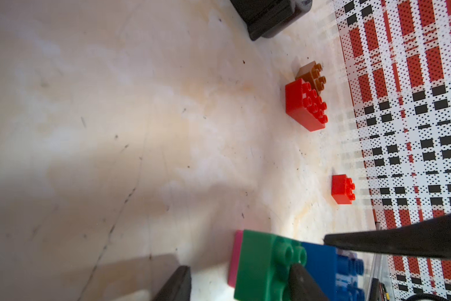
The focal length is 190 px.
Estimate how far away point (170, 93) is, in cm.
10.6
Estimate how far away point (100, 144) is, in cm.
7.9
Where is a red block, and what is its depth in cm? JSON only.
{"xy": [305, 104], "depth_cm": 19.9}
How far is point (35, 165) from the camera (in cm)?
6.5
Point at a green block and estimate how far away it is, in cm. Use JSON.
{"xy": [270, 252], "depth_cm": 9.2}
